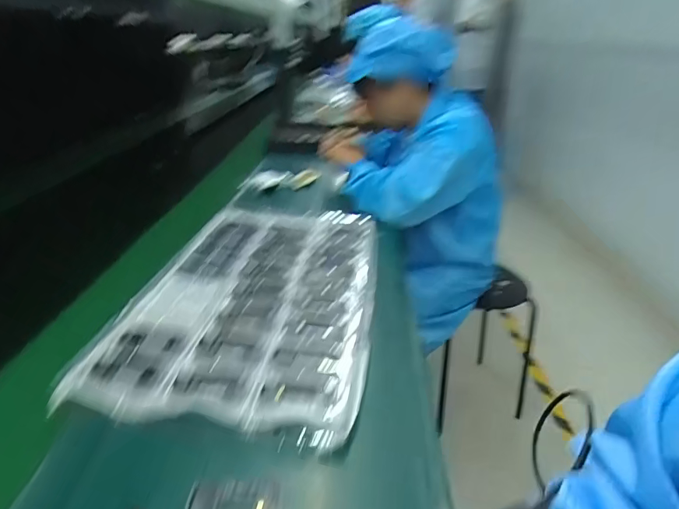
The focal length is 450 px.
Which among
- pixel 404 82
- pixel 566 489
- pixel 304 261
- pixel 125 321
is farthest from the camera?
pixel 404 82

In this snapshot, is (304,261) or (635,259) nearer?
(304,261)

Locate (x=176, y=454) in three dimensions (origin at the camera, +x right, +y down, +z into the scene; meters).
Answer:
(-0.151, 0.185, 0.418)

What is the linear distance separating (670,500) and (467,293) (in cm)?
89.4

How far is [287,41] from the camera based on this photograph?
96.27 inches

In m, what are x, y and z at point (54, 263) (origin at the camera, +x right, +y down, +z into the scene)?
(-1.401, 0.044, 2.221)

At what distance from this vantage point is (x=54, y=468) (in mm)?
386

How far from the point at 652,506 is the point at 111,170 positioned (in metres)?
2.223

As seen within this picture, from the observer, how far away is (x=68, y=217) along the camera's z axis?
214.8 cm

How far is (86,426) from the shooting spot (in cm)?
41.1

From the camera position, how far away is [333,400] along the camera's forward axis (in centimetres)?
45.7

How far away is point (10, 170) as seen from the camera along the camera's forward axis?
2.068 m

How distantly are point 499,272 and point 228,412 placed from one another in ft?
3.469

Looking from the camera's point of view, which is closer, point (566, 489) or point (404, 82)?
point (566, 489)

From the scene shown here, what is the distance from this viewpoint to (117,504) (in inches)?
15.26

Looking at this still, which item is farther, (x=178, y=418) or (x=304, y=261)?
(x=304, y=261)

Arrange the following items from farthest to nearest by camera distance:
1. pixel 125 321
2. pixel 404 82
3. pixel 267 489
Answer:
pixel 404 82, pixel 125 321, pixel 267 489

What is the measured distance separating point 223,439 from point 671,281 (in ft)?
6.258

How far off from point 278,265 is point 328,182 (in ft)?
1.504

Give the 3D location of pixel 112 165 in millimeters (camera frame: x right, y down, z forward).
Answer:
(-1022, -401, 2036)

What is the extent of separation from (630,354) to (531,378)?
0.497 metres

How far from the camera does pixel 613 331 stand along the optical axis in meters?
1.761

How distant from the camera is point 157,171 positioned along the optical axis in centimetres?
207.7
